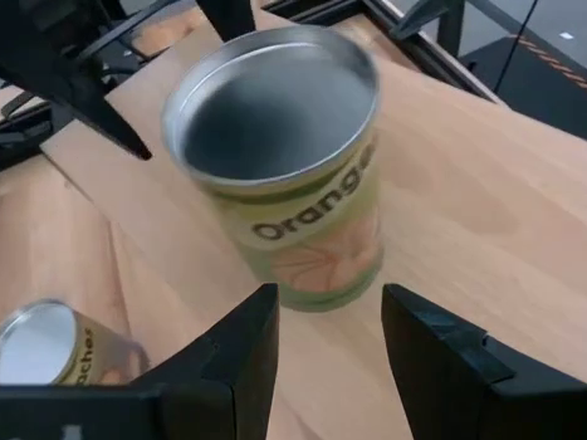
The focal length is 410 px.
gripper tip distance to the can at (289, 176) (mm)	35
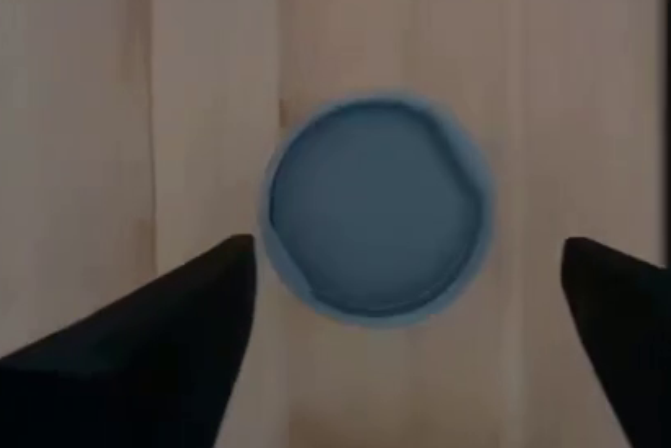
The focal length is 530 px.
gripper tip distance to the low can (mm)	51
